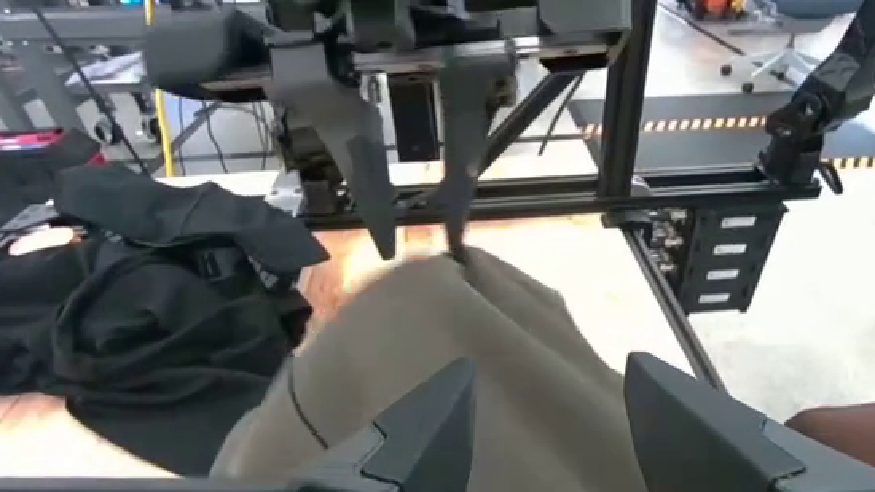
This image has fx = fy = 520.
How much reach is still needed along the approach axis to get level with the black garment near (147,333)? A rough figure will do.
Around 27 centimetres.
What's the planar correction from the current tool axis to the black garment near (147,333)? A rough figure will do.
30 centimetres left, 11 centimetres down.
